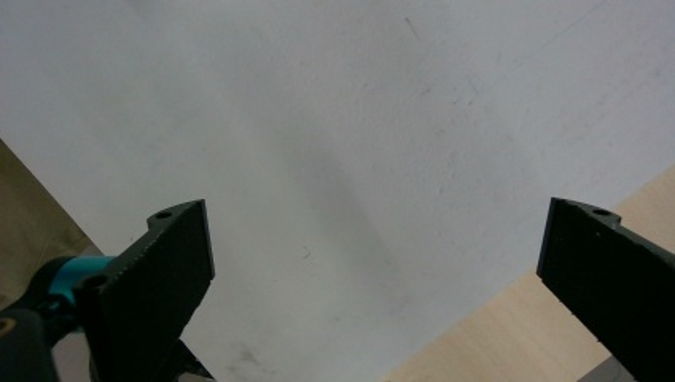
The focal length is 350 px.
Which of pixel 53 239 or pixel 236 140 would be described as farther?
pixel 53 239

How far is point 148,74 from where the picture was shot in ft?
0.66

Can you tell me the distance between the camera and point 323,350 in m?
0.23

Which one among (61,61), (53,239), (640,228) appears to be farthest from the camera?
(640,228)

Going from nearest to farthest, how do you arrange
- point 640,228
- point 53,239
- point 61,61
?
point 61,61 → point 53,239 → point 640,228

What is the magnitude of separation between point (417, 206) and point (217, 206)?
0.418ft

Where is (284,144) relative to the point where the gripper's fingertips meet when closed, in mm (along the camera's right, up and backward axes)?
(-41, 35, -101)

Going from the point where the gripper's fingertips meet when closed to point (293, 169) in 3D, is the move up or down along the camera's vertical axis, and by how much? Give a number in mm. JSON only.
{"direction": "up", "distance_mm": 20}

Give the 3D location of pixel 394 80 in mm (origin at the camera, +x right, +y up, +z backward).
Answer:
(35, 68, -215)

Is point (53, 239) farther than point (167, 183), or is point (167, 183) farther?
point (53, 239)

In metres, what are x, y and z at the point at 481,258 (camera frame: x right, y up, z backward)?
(0.098, -0.046, -0.234)

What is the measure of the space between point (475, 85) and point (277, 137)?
0.424 feet

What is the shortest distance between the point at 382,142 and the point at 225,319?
152mm

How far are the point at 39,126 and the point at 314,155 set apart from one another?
0.528ft

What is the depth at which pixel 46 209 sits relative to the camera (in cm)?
22.4

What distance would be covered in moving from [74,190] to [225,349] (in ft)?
0.44

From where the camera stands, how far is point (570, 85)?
22.6 centimetres

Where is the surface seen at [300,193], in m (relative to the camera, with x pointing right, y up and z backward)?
(-0.023, -0.002, -0.218)

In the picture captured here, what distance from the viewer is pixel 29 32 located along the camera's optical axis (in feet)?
0.64

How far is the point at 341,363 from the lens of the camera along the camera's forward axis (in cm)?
23.4

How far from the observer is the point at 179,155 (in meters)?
0.21

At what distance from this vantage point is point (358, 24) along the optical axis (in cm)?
20.9

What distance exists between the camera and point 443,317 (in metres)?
0.24

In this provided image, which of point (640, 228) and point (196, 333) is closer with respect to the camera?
point (196, 333)

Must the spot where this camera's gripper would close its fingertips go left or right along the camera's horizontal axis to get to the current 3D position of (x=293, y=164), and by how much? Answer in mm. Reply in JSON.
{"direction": "left", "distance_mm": 36}

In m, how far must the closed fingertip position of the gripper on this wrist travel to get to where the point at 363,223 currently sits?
0.11

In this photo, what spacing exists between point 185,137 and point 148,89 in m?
0.03
